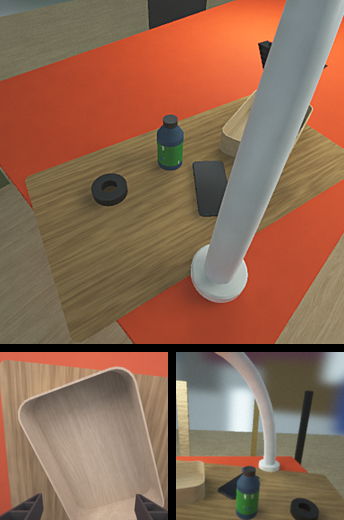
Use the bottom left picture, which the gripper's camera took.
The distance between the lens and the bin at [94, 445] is 26.6 cm.
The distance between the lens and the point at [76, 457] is 27.5 cm.
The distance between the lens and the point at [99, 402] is 24.2 cm.
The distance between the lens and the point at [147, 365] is 22.5 cm.
